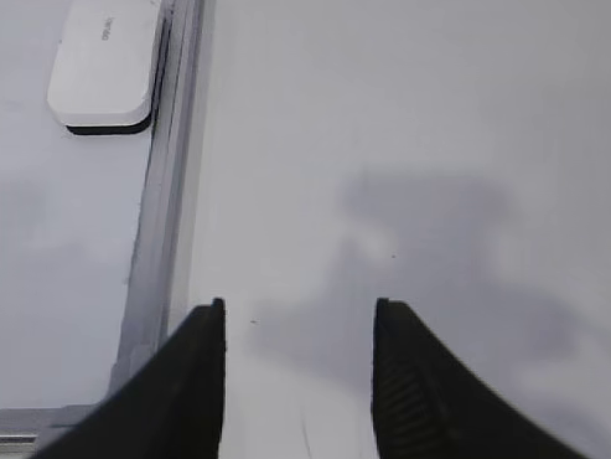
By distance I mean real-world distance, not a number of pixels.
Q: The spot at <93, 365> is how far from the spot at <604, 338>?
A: about 10.6 inches
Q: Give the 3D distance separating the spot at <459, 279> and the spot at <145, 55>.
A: about 9.6 inches
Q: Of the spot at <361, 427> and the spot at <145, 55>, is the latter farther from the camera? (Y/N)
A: Y
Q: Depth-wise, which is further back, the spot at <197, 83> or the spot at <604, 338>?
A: the spot at <197, 83>
